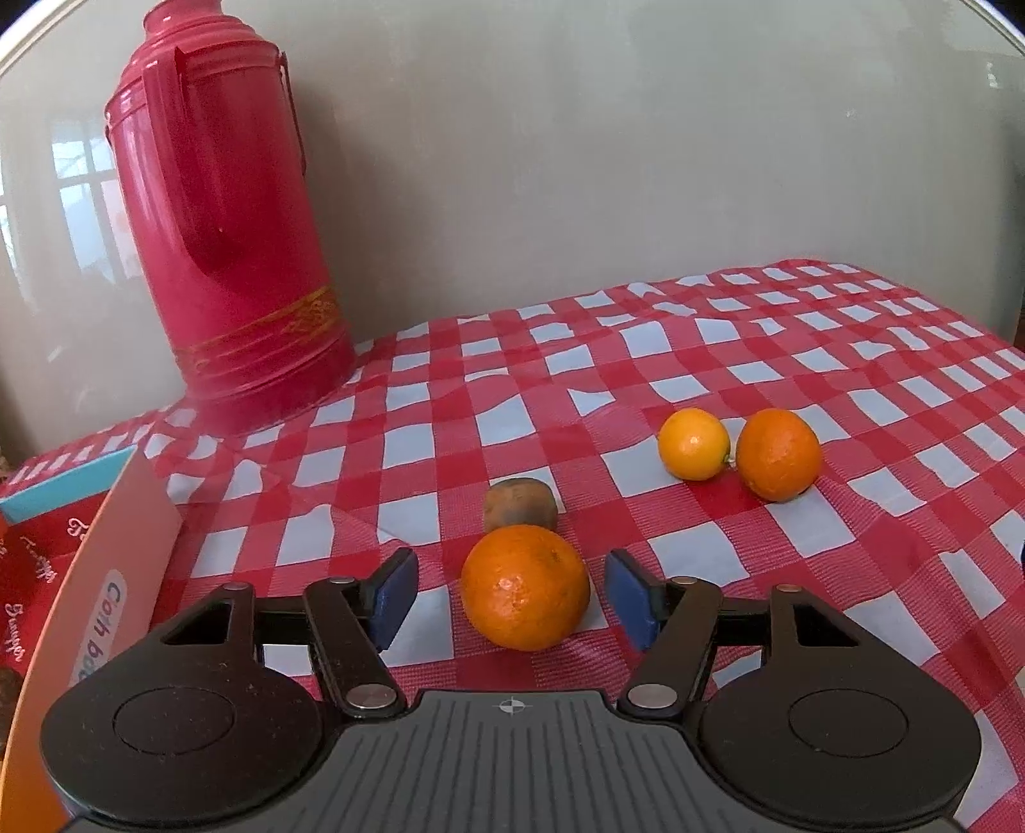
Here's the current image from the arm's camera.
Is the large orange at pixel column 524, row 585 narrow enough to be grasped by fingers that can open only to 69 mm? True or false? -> True
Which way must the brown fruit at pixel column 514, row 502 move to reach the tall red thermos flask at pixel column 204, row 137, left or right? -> Left
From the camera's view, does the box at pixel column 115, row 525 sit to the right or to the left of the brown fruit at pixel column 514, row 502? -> Left
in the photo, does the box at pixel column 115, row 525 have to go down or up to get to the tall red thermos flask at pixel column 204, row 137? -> Up
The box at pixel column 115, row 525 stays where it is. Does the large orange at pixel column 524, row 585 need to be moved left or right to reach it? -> Left
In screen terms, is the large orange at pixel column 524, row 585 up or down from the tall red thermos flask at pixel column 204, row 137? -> Down
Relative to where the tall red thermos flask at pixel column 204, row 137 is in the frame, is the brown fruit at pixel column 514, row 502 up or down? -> Down
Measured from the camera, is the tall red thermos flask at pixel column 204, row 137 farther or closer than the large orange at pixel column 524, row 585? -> Farther
